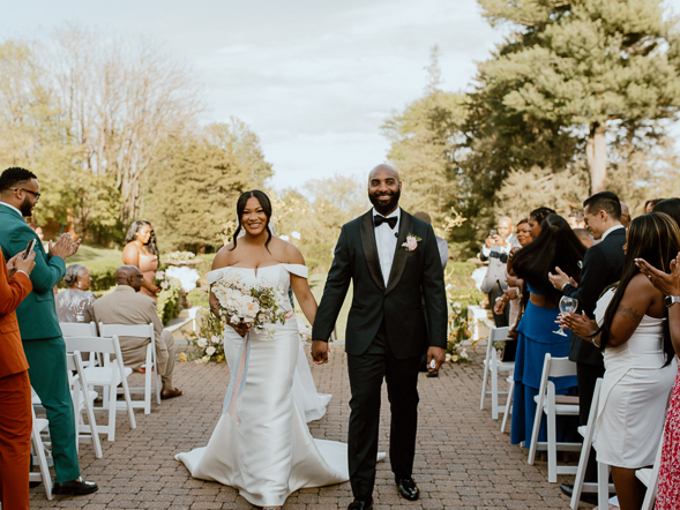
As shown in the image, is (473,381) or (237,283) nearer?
(237,283)

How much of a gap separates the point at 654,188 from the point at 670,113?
4071 millimetres

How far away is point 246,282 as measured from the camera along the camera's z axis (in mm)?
4130

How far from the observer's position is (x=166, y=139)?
118ft

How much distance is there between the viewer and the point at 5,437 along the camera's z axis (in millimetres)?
3388

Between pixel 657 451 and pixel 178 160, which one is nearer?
pixel 657 451

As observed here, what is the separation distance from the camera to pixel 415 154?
3247cm

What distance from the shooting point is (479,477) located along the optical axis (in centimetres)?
466

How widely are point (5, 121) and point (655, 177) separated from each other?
31.4m

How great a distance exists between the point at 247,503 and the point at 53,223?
32759 millimetres

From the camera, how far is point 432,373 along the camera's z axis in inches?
322

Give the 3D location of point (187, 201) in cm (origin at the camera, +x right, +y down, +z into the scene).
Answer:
(-864, -304, 3174)

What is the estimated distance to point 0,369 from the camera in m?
3.28

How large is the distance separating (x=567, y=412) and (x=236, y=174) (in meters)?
29.7

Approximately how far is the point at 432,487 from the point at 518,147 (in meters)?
24.8

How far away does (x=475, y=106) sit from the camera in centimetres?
3090

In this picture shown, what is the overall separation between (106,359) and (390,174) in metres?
3.84

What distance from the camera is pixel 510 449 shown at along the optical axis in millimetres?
5346

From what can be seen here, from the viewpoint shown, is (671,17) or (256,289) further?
(671,17)

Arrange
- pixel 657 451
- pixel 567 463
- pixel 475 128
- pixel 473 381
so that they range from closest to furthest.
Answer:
1. pixel 657 451
2. pixel 567 463
3. pixel 473 381
4. pixel 475 128

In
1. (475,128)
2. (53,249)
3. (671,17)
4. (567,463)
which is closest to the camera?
(53,249)

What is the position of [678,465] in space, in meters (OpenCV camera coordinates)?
(1.60, 1.00, 2.72)

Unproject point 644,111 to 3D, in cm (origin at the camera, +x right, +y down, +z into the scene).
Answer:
(1210, -571, 2293)
